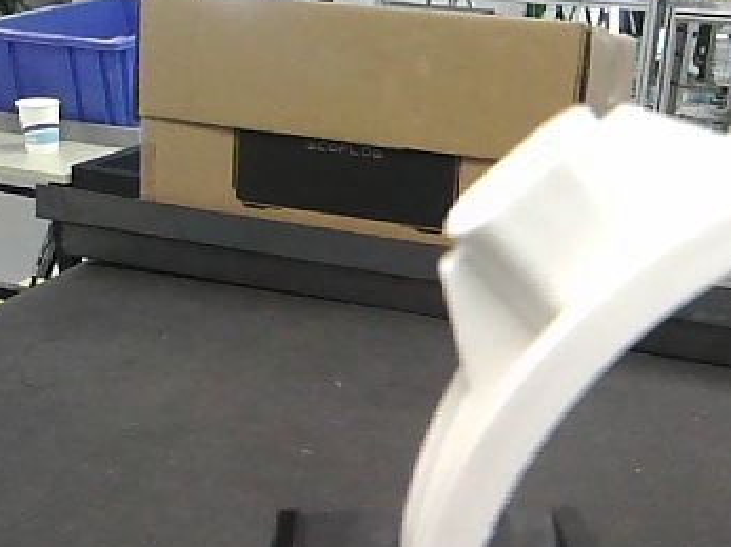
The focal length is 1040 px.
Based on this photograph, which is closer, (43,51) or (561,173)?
(561,173)

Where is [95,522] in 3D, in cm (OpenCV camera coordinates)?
(-17.6, 16.4, 69.7)

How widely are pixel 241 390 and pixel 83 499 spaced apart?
18.5 cm

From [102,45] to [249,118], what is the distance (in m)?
0.776

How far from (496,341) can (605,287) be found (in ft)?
0.046

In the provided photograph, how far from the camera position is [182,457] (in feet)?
2.541

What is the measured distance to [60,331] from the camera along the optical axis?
3.268ft

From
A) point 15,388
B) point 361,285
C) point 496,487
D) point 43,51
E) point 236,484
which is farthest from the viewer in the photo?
point 43,51

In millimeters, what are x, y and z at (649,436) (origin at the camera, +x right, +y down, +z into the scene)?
(221, 127, 803)

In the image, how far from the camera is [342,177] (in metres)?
1.035

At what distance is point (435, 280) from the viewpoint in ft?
3.297

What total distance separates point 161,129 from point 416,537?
1.046 metres

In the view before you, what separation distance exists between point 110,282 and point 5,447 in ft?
1.120

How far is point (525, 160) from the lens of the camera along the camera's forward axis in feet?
0.308

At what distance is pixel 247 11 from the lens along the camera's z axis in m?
1.028

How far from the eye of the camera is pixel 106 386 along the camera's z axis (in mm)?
886

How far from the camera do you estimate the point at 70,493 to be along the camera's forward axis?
733 mm

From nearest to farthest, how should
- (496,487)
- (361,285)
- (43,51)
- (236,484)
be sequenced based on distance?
1. (496,487)
2. (236,484)
3. (361,285)
4. (43,51)

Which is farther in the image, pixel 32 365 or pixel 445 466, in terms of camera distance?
pixel 32 365

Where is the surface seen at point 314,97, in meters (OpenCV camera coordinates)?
(-0.049, -0.170, 1.023)

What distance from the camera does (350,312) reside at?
3.394 feet

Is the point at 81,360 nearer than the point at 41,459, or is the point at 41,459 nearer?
the point at 41,459

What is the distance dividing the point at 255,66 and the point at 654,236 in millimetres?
985
